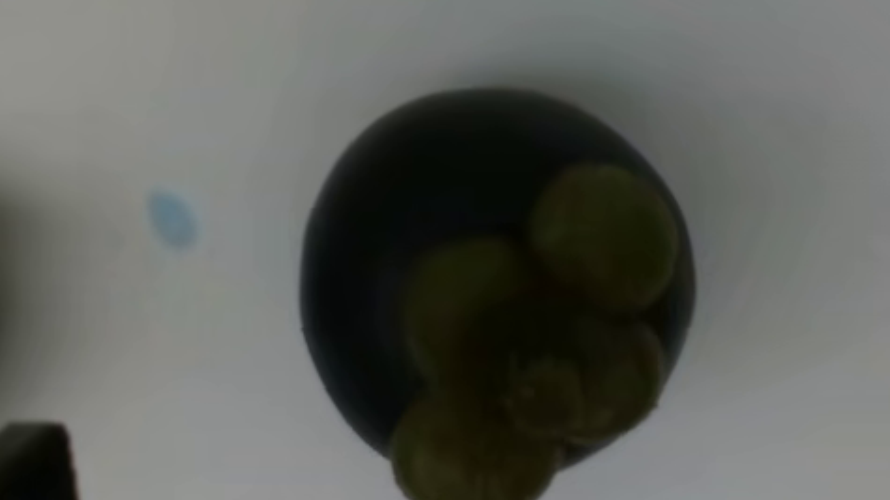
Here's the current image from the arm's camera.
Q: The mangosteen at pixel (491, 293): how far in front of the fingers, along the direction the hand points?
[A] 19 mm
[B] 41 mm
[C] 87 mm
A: [B] 41 mm
